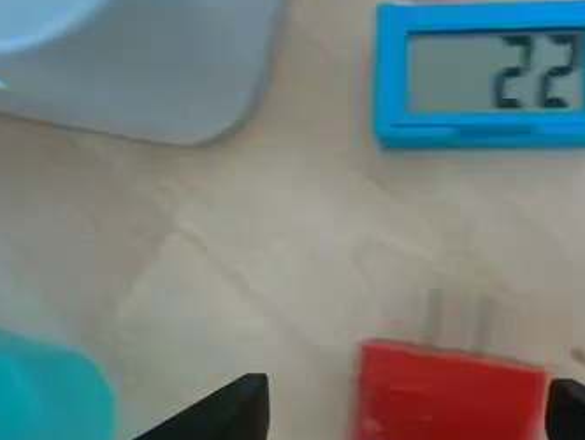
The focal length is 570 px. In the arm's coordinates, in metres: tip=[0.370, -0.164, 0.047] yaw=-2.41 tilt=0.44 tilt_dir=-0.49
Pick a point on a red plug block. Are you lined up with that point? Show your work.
Red plug block: pixel (450, 403)
Where the gripper would land: (412, 390)
Offset right in the picture ~ 0.009 m
Offset up in the picture ~ -0.002 m
Picture right, in the arm's axes = (cos(yaw), sin(yaw)) = (cos(-2.41), sin(-2.41)) = (-0.744, -0.668)
Picture up, in the arm's axes = (-sin(yaw), cos(yaw)) = (0.668, -0.744)
Move = offset right * picture right + offset up * picture up = 0.009 * (-0.744, -0.668) + (-0.002) * (0.668, -0.744) = (-0.008, -0.005) m
New position = tip + move = (0.370, -0.164) + (-0.008, -0.005) = (0.362, -0.169) m
Distance to move = sqrt((-0.008)**2 + (-0.005)**2) = 0.009 m
Lined up (within 0.02 m)? 0.009 < 0.02, so yes
